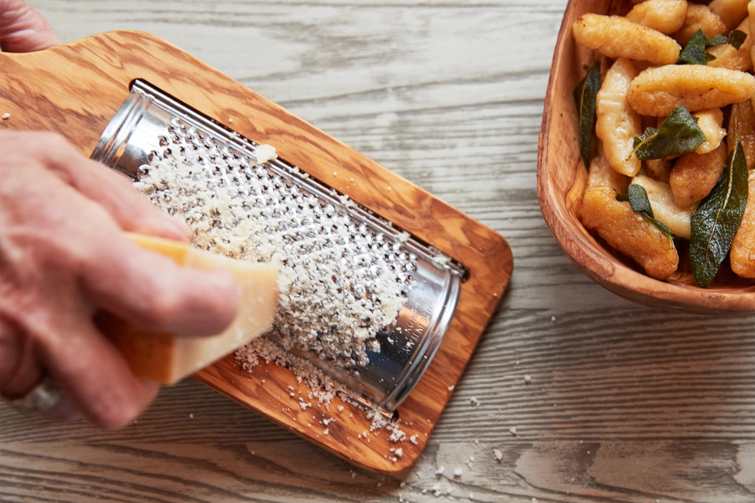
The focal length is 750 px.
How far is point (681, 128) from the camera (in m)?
0.314
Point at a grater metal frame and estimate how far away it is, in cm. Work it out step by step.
Position in the image: (423, 261)
Endpoints: (130, 94), (436, 351)
Span in pixels = √((436 − 130)² + (351 − 94)²) = 400 px
Actual span ≈ 19.0 cm
Depth = focal length × actual span ÷ span in pixels = 750 × 19.0 ÷ 400 = 35.6 cm
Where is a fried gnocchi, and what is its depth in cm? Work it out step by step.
Position in the image: (625, 39)
Endpoints: (574, 25), (678, 53)
Span in pixels = √((678 − 574)² + (53 − 25)²) = 108 px
Actual span ≈ 4.7 cm
Depth = focal length × actual span ÷ span in pixels = 750 × 4.7 ÷ 108 = 32.6 cm
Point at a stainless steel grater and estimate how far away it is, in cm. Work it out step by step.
Position in the image: (306, 246)
Endpoints: (127, 97), (433, 354)
Span in pixels = √((433 − 127)² + (354 − 97)²) = 400 px
Actual span ≈ 18.8 cm
Depth = focal length × actual span ÷ span in pixels = 750 × 18.8 ÷ 400 = 35.2 cm
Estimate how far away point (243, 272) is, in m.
0.288
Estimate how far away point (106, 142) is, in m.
0.342
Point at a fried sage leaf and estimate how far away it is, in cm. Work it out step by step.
Position in the image: (718, 218)
Endpoints: (697, 281), (740, 142)
Span in pixels = √((740 − 697)² + (281 − 142)²) = 145 px
Actual span ≈ 6.2 cm
Depth = focal length × actual span ÷ span in pixels = 750 × 6.2 ÷ 145 = 32.1 cm
